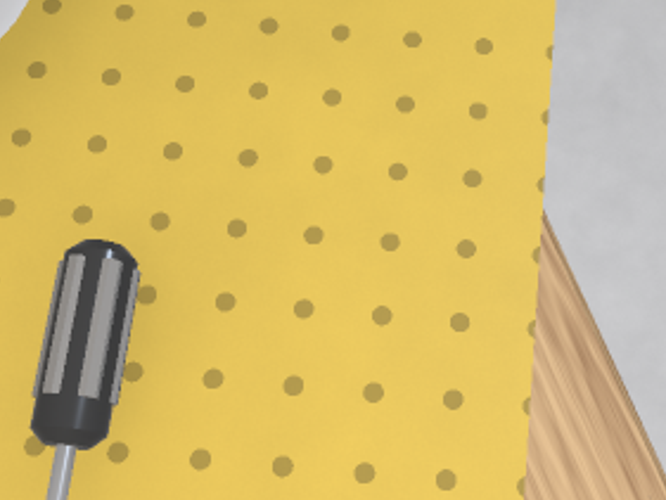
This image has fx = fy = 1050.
Judging by eye, the screwdriver at (77, 394) is 23.3 centimeters from the camera.
Judging by eye, the spot at (314, 370) is 24.7 centimeters from the camera.
The z-distance from the camera to the spot at (375, 361) is 24.6 centimeters.
The spot at (527, 15) is at a depth of 27.2 centimeters.
From the lens, the spot at (506, 370) is about 24.3 centimeters away.
The distance from the screwdriver at (77, 394) to the spot at (375, 361) is 6.6 centimeters.
In the real scene, the spot at (527, 15) and the spot at (506, 370) are separated by 9.6 centimeters, point to point.
